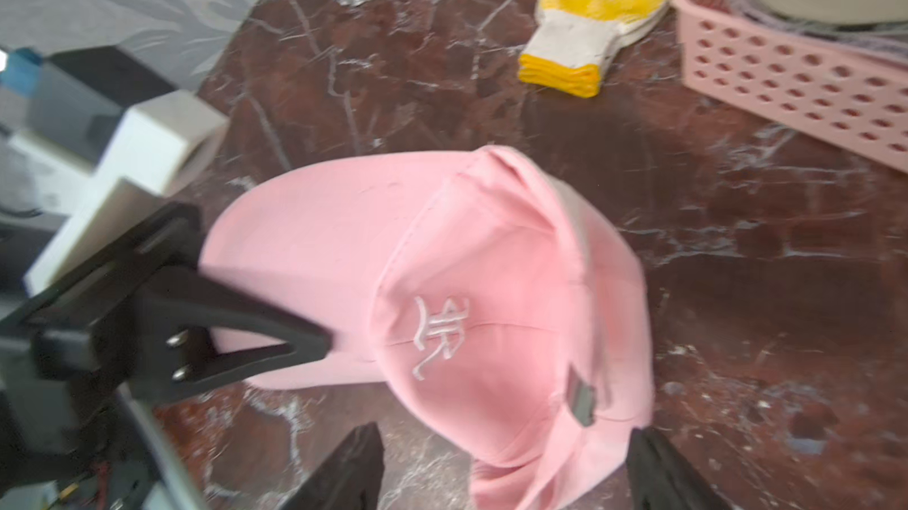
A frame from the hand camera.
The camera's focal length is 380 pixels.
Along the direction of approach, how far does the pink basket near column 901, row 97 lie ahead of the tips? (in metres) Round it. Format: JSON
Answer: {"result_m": 0.14}
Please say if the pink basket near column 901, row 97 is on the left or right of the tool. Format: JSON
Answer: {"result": "right"}
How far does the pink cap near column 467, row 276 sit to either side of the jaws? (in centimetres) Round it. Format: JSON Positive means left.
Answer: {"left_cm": 2}
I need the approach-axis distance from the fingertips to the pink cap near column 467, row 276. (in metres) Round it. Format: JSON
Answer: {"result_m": 0.11}
